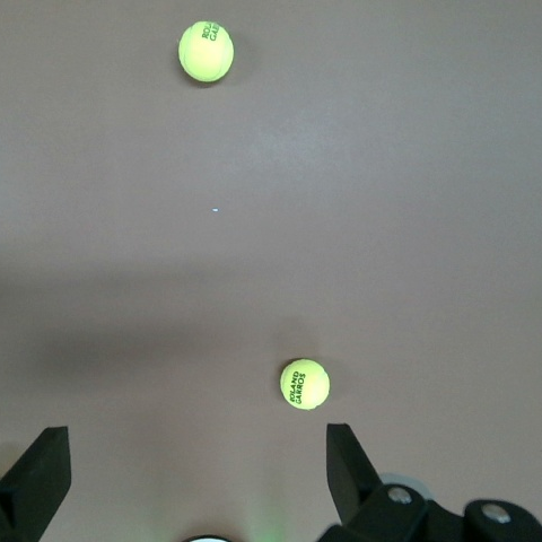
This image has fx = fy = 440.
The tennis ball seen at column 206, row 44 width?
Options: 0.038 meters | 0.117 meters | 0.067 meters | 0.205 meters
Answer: 0.067 meters
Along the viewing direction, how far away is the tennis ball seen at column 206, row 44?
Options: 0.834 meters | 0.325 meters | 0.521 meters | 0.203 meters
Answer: 0.521 meters
